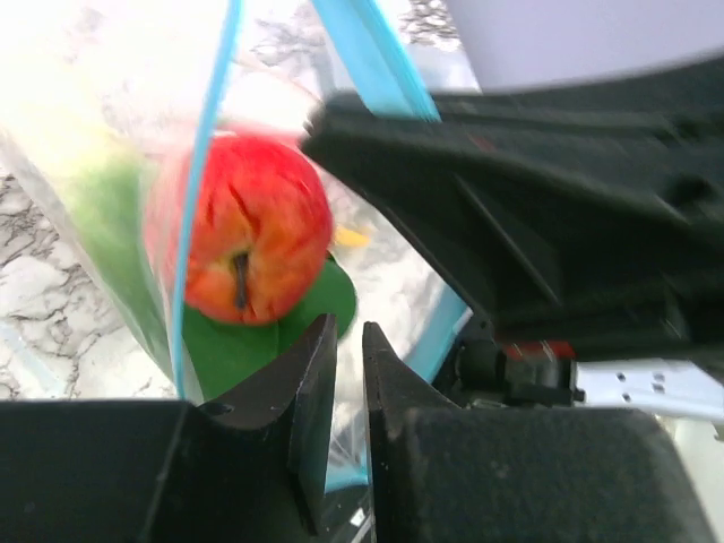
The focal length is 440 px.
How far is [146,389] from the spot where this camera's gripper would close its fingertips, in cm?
23.8

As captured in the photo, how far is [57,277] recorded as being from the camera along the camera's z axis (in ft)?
0.95

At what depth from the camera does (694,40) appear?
0.48m

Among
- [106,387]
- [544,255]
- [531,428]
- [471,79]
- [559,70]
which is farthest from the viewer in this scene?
[471,79]

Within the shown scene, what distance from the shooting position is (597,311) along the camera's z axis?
119mm

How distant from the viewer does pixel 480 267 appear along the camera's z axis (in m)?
0.14

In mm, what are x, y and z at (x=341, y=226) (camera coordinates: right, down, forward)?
(-24, -50, 443)

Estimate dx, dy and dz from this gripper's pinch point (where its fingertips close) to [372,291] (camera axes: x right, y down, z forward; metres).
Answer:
(0.014, -0.004, 0.318)

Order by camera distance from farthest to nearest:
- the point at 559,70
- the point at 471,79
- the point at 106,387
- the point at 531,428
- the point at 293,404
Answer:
the point at 471,79, the point at 559,70, the point at 106,387, the point at 293,404, the point at 531,428

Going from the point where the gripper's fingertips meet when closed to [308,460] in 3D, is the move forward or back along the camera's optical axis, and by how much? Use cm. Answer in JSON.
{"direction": "back", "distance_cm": 6.0}

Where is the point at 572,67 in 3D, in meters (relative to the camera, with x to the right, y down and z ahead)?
(0.266, -0.268, 0.560)

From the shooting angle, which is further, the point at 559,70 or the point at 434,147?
the point at 559,70

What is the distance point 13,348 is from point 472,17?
2.061ft

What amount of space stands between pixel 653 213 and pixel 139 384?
0.33 meters

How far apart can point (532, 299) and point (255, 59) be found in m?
0.36

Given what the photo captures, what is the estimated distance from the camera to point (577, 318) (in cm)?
12.3

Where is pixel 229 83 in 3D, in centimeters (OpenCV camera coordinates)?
(-11.7, -16.7, 37.9)

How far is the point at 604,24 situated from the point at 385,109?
1.852 ft

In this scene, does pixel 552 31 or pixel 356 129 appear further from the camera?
pixel 552 31

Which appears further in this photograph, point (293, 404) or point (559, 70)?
point (559, 70)

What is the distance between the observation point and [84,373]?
0.30 metres

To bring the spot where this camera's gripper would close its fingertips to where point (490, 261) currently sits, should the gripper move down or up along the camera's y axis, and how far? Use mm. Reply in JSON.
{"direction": "up", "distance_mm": 23}

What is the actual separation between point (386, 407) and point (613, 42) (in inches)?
24.07

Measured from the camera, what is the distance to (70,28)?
0.30 metres

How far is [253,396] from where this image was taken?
0.269 ft

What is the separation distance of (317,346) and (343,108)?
58 mm

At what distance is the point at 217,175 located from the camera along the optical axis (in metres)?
0.13
